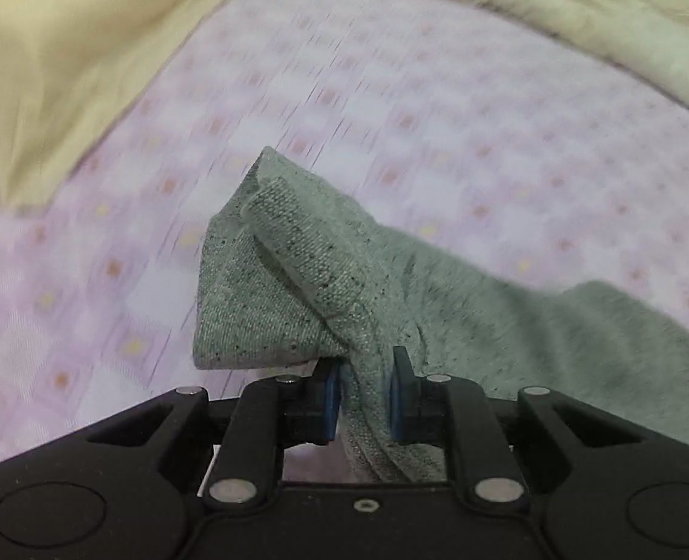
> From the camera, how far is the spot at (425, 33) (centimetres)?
Roughly 59.4 cm.
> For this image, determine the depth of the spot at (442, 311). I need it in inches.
I'd estimate 12.1 in.
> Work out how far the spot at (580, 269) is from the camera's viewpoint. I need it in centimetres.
The camera is 36.7 cm from the spot at (580, 269).
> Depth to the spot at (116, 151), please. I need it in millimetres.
It's 371 mm away.
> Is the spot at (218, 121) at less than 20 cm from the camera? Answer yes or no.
no
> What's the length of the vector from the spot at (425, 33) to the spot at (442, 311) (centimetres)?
Close to 48.1 cm.
